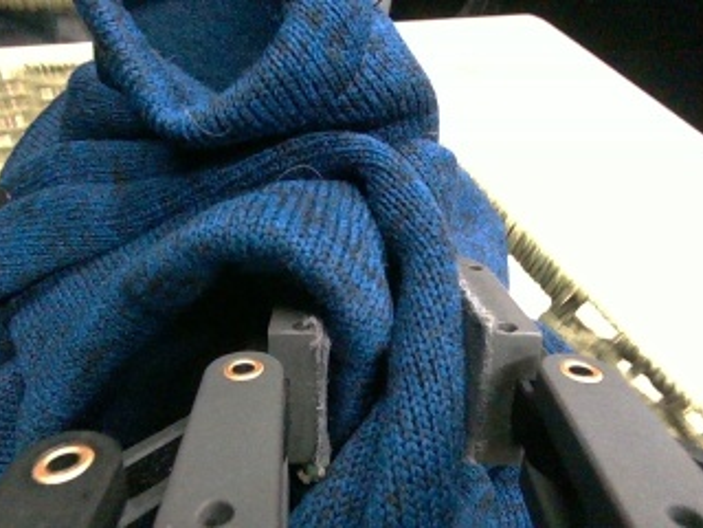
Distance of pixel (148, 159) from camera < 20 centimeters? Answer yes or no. yes
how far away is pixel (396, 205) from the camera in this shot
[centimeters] about 8.5 centimeters
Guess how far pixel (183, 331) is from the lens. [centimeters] about 9.0 centimeters
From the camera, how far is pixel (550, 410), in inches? about 2.6 inches
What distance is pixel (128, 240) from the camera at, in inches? about 3.7 inches
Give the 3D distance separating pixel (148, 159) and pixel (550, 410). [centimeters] about 8.5 centimeters
